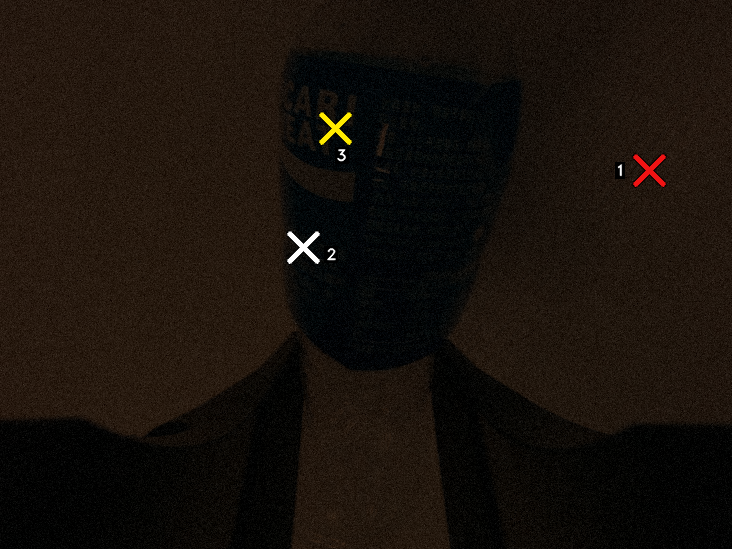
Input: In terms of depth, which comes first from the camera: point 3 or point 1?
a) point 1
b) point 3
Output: b)
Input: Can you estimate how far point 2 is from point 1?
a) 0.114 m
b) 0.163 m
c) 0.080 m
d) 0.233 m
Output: a)
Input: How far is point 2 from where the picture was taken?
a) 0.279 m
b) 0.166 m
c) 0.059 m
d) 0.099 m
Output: d)
